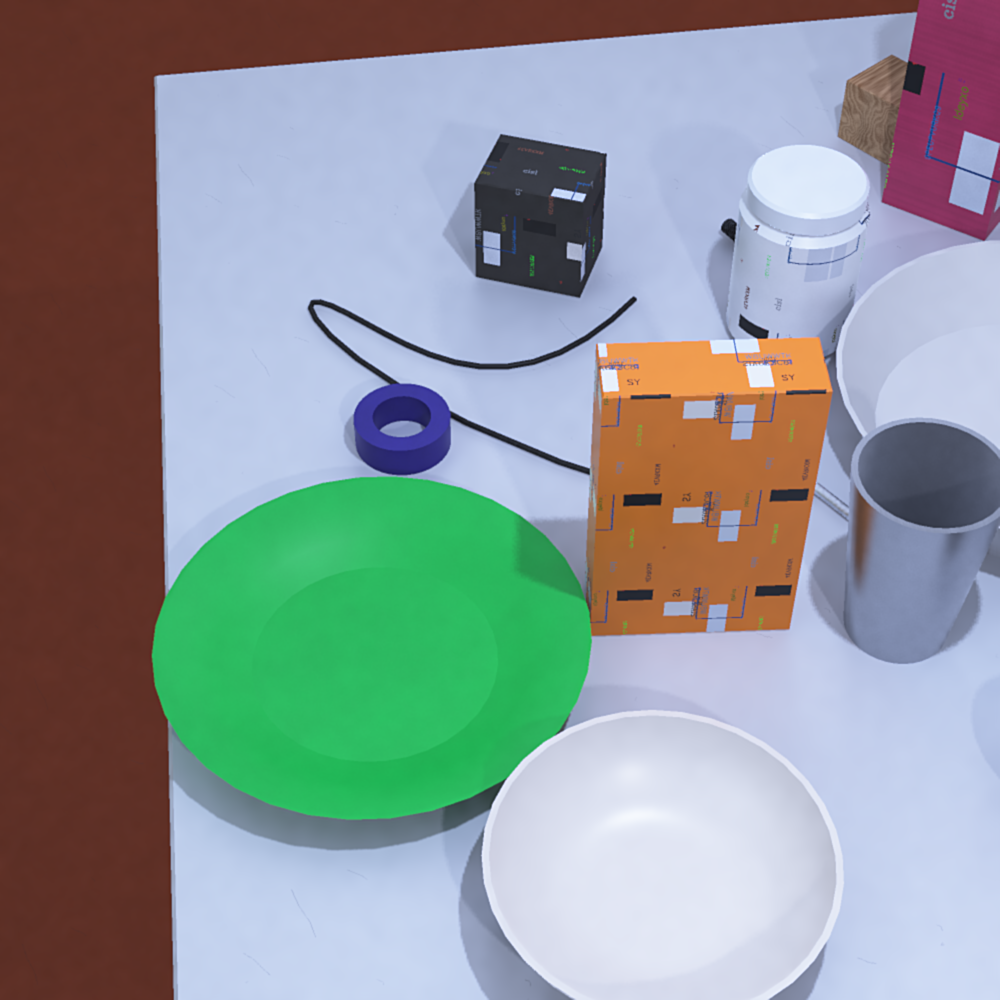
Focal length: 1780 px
Weighing the bowl at 662,861 against the roll of tape for camera distance, the nearer is the bowl.
The box at 539,215 is at a depth of 103.0 cm.
In reality, the roll of tape is 5.2 cm wide.
